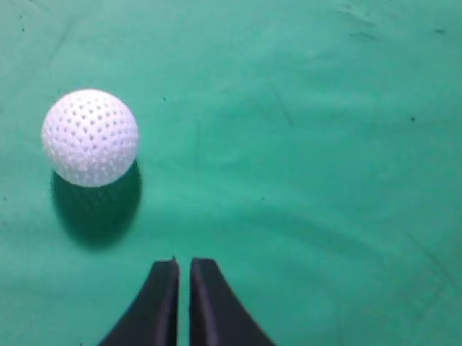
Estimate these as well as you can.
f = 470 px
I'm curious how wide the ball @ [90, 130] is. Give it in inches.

1.5 inches.

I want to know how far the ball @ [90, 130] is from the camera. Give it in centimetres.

18.2 centimetres.

